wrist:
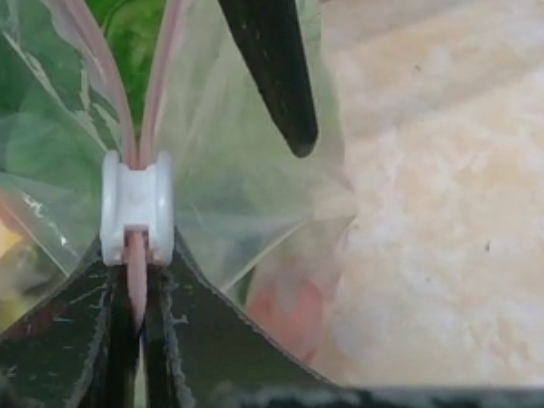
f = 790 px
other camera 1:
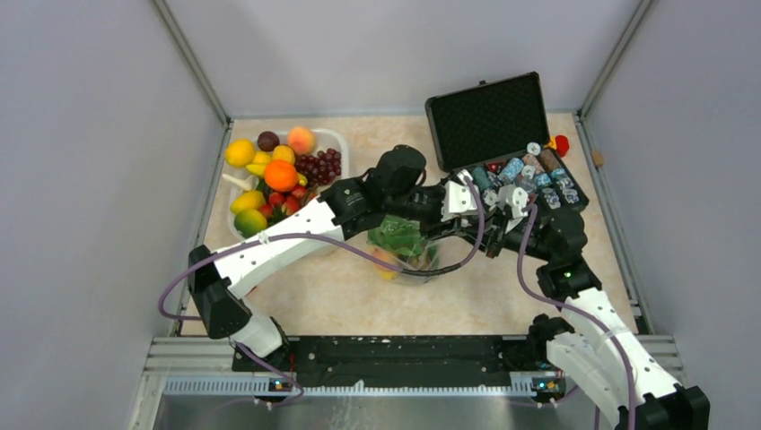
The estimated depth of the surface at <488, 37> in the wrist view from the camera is 52.3 cm.
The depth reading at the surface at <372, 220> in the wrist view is 43.8 cm.
